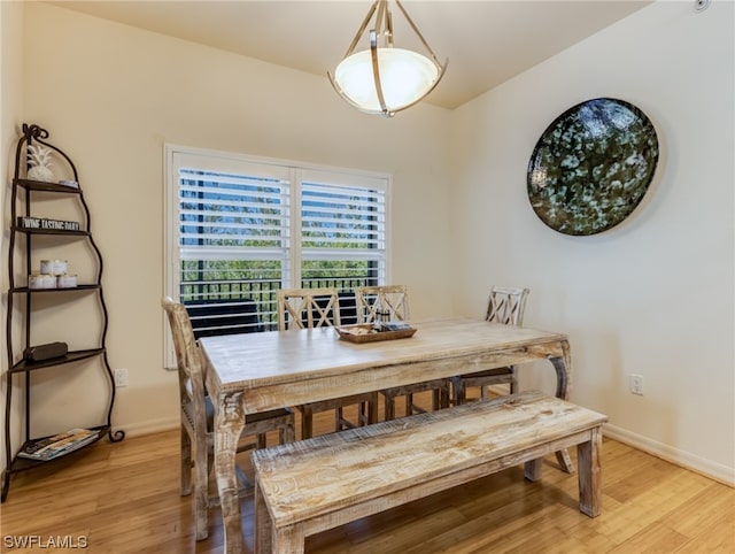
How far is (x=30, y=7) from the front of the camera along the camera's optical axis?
235 cm

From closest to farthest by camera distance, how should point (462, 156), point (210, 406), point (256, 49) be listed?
point (210, 406) < point (256, 49) < point (462, 156)

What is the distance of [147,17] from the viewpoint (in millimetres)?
2531

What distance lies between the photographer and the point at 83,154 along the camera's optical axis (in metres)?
2.50

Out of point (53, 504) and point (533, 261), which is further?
point (533, 261)

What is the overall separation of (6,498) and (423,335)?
7.63 ft

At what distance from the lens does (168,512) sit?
1833mm

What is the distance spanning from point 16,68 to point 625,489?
421 centimetres

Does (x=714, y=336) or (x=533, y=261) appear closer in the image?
(x=714, y=336)

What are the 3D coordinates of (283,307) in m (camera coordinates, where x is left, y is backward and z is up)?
(0.57, -2.53, -0.21)

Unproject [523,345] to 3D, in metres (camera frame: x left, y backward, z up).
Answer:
(-0.83, -2.00, -0.37)

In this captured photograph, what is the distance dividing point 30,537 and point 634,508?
2832mm

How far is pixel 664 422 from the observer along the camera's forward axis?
237cm

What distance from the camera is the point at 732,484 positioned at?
2.05 metres

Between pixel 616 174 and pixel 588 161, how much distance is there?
9.2 inches

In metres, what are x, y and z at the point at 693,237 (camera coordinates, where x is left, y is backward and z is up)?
(-1.93, -2.20, 0.23)

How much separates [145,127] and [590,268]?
341 centimetres

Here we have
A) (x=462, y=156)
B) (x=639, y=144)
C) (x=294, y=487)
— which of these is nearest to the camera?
(x=294, y=487)

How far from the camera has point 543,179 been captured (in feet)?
9.87

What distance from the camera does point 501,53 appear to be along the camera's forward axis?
2961mm

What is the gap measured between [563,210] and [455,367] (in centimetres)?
178

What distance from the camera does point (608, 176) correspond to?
2572 mm

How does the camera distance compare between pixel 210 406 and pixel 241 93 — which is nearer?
pixel 210 406
